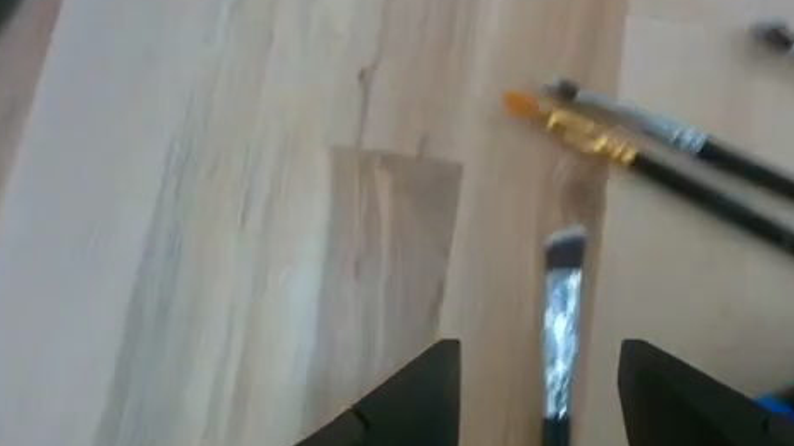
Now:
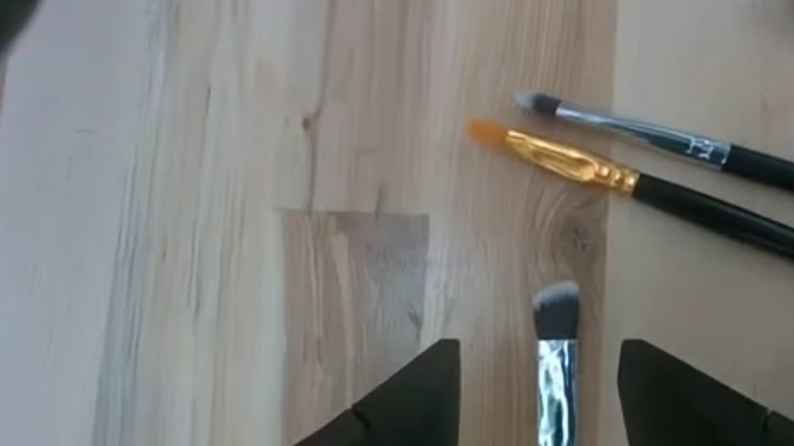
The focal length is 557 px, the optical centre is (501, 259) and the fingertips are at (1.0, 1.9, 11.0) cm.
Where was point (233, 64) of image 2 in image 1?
[297, 15]
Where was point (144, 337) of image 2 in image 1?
[187, 243]
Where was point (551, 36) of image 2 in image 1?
[575, 37]
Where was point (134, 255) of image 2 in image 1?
[184, 167]
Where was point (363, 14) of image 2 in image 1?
out of view
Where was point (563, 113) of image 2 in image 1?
[582, 97]
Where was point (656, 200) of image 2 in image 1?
[646, 173]
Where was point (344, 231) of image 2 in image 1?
[388, 168]
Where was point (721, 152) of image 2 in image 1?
[697, 143]
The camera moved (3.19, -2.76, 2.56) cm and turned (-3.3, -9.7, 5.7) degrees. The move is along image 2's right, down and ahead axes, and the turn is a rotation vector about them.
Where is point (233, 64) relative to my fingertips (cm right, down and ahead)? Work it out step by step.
In image 1: (297, 15)
Lens distortion: small
With the camera's turn undone = (297, 15) rotated by (3.3, 9.7, -5.7) degrees = (371, 6)
Parallax in x = 371 − 233 = 138 px
Pixels from centre = 371 − 501 = -130 px
Depth = (focal length × move right − pixels from centre × move ahead) ÷ parallax = (557 × 3.19 − (-130) × 2.56) ÷ 138 = (1776.83 − (-332.8)) ÷ 138 = 2109.63 ÷ 138 = 15.3 cm
Right of the camera ≈ -7.5 cm
Down from the camera ≈ -5.5 cm
From the fingertips = (right, down, depth) − fingertips = (-7.5, -5.5, 15.3) − (1.0, 1.9, 11.0) = (-8.5, -7.4, 4.3) cm
Between the fingers? no
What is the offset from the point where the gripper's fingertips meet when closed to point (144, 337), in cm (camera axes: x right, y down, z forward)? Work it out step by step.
In image 1: (187, 243)
Lens distortion: small
With the camera's turn undone = (187, 243) rotated by (3.3, 9.7, -5.7) degrees = (299, 238)
Parallax in x = 299 − 144 = 155 px
Pixels from centre = 299 − 501 = -202 px
Depth = (focal length × move right − pixels from centre × move ahead) ÷ parallax = (557 × 3.19 − (-202) × 2.56) ÷ 155 = (1776.83 − (-517.12)) ÷ 155 = 2293.95 ÷ 155 = 14.8 cm
Right of the camera = (x − centre x) × depth ÷ focal length = (144 − 501) × 14.8 ÷ 557 = -9.5 cm
Down from the camera = (y − centre y) × depth ÷ focal length = (337 − 259) × 14.8 ÷ 557 = 2.1 cm
From the fingertips = (right, down, depth) − fingertips = (-9.5, 2.1, 14.8) − (1.0, 1.9, 11.0) = (-10.5, 0.2, 3.8) cm
Between the fingers? no
